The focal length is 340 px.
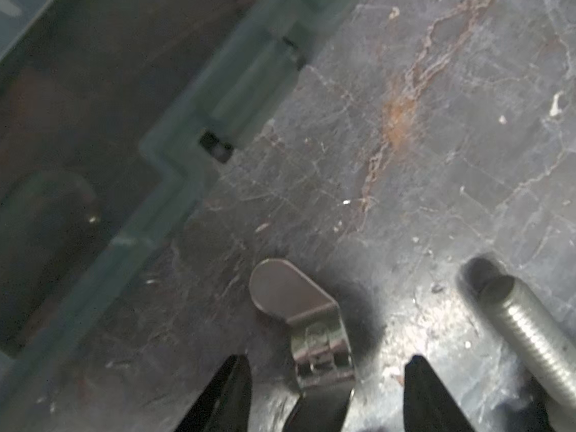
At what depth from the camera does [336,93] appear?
0.104 metres

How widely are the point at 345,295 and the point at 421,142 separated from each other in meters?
0.053

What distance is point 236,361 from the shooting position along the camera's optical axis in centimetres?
9.9

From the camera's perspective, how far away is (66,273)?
0.359 feet

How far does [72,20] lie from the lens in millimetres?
100

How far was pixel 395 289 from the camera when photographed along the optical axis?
11.1cm

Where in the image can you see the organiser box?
[168,184]

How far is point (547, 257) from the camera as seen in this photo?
0.110 meters

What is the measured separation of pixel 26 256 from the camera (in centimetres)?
10.9

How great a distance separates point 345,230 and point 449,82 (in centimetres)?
5.7

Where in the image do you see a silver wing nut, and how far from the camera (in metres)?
(318, 347), 0.107 metres

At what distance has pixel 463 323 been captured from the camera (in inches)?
4.44

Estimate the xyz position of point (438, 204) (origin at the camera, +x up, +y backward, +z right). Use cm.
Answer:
(0.4, -10.8, 5.0)

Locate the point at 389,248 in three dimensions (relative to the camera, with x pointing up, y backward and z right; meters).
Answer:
(-0.010, -0.110, 0.034)

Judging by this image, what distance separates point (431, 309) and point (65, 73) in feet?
0.430

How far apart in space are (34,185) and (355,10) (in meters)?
0.107
